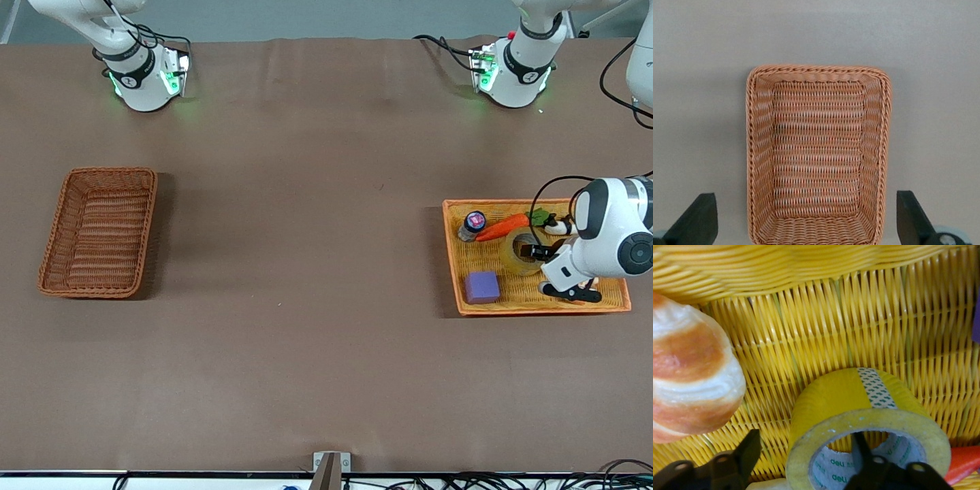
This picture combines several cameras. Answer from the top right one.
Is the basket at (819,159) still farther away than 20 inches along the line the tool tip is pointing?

no

